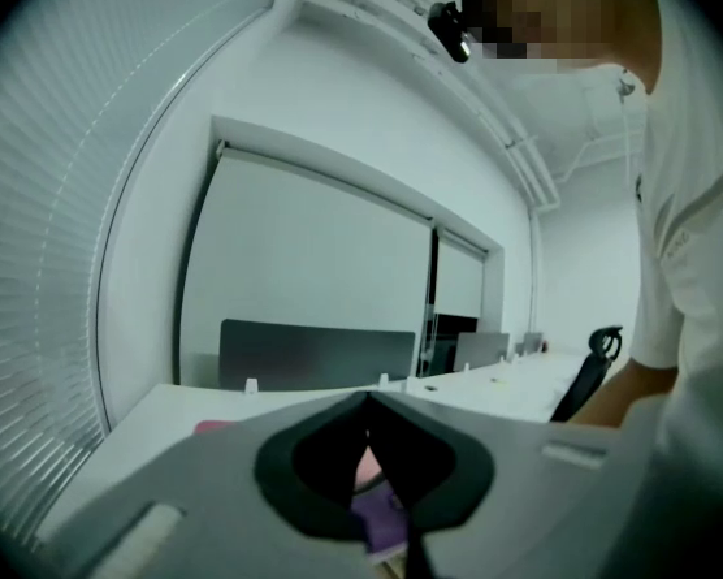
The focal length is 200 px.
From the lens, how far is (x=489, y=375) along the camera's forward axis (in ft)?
3.616

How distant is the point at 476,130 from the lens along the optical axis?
5.325 feet

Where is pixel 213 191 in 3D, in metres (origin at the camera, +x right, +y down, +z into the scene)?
(-0.666, -0.449, 0.715)

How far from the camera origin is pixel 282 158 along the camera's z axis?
0.877 m

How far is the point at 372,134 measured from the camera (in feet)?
3.134

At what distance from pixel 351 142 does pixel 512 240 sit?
201.1 cm

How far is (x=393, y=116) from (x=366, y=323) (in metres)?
1.343

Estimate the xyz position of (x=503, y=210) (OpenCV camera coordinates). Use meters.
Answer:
(1.534, -0.863, 1.784)

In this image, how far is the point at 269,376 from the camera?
63.6cm

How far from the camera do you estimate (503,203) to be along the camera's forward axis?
5.915 feet

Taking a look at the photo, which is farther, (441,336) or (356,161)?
(441,336)

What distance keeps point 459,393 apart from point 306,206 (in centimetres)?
118.4

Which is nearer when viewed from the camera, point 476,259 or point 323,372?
point 323,372

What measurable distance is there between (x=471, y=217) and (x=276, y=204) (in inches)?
54.72

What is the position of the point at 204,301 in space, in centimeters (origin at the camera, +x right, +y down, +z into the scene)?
(-66.5, 4.6, 70.1)

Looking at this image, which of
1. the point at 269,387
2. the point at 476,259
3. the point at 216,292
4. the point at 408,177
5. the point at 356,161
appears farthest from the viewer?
the point at 476,259

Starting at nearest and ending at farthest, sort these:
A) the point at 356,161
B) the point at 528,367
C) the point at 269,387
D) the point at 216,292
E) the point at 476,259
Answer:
the point at 269,387 → the point at 216,292 → the point at 356,161 → the point at 528,367 → the point at 476,259

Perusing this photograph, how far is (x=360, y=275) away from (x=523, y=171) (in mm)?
2530

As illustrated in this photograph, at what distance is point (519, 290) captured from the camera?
1920 mm

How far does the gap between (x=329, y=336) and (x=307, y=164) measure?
0.889 metres

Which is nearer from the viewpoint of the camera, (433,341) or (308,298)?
(308,298)

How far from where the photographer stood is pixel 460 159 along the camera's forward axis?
1.401 metres

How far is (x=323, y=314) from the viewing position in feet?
3.180
